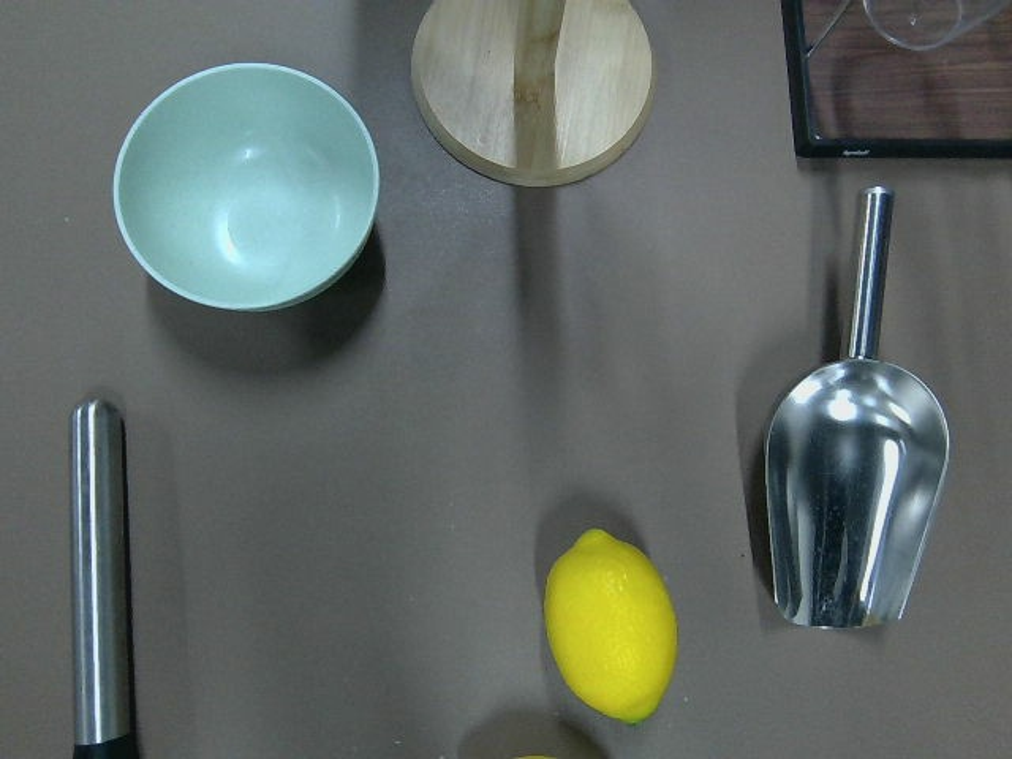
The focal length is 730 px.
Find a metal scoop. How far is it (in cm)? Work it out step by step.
Position in the image: (859, 435)
Endpoints: (780, 407), (940, 407)
Apparent size = 940 - 780 = 160 px
Real size ≈ 8.3 cm
Depth = focal length * real size / apparent size = 730 * 8.3 / 160 = 37.9 cm
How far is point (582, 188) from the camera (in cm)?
44.4
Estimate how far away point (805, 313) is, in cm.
43.7
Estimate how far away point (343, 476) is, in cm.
40.7
